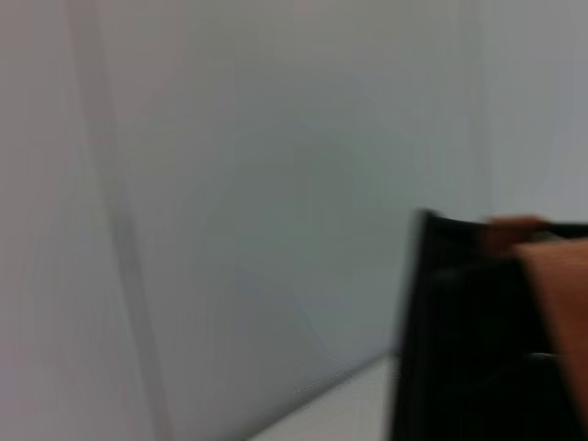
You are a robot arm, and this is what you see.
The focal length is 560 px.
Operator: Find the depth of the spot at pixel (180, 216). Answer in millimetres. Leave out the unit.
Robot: 529
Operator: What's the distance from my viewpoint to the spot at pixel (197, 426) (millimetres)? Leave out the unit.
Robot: 574
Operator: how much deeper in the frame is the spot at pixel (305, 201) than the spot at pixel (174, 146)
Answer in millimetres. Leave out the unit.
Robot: 104
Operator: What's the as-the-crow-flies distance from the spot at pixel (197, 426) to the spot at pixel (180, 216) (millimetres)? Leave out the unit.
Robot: 219
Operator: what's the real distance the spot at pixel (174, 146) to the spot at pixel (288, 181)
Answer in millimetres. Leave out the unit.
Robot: 140
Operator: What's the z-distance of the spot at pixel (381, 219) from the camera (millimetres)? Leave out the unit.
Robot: 687
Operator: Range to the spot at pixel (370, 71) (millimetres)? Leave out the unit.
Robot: 638
